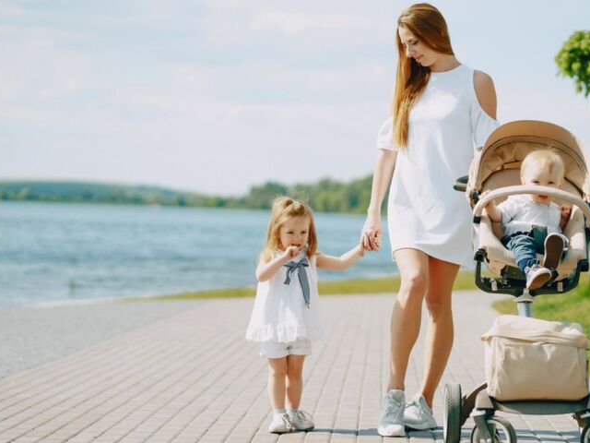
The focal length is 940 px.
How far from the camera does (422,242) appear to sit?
5.32m

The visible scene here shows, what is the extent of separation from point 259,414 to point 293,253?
4.19 feet

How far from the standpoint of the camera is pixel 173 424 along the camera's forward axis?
588cm

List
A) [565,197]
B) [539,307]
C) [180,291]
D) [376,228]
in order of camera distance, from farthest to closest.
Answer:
[180,291] > [539,307] > [376,228] > [565,197]

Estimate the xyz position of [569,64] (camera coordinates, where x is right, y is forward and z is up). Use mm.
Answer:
(4268, 14517, 2447)

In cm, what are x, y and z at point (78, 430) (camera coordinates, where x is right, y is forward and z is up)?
(-129, 569, -125)

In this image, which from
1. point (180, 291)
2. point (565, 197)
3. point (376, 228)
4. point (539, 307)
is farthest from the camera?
point (180, 291)

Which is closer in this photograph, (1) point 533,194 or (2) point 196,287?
(1) point 533,194

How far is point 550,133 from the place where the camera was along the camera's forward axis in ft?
16.6

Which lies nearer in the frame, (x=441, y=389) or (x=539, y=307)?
(x=441, y=389)

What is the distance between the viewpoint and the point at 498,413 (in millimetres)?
5875

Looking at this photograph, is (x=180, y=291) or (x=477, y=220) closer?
(x=477, y=220)

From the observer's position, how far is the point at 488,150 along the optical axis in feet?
16.4

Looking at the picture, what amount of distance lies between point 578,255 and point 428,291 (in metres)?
1.25

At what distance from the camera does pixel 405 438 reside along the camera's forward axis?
525 cm

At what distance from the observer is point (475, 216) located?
15.0 feet

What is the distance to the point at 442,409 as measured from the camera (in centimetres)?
629

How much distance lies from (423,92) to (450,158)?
0.43m

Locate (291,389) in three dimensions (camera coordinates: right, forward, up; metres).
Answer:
(-0.02, 5.61, -1.00)

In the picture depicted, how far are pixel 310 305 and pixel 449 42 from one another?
1.74 meters

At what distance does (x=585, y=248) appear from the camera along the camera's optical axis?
4.48m

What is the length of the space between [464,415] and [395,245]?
3.77 ft

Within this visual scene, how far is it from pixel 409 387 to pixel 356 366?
4.15 feet
